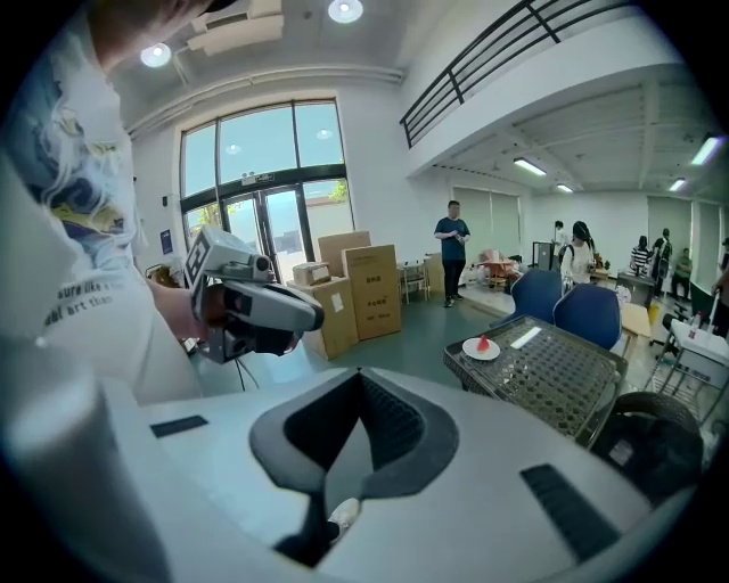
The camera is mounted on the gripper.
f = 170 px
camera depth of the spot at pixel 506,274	3.4 metres
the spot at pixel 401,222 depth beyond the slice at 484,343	2.8 metres
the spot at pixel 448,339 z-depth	1.8 metres
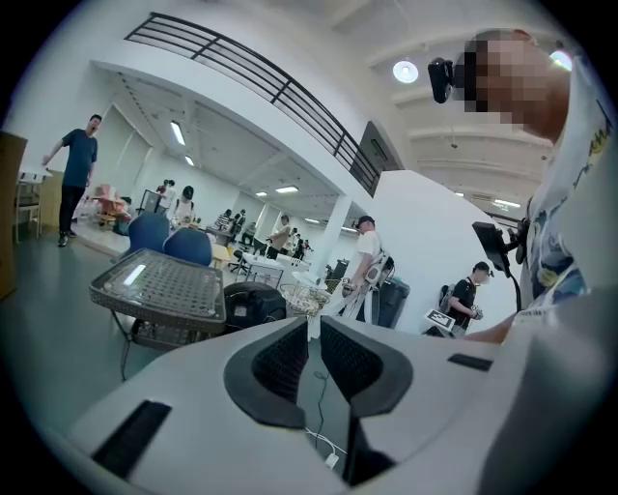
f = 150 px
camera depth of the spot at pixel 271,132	1.9 metres
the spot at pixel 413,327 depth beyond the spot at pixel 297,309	0.8 metres
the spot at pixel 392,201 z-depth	3.3 metres
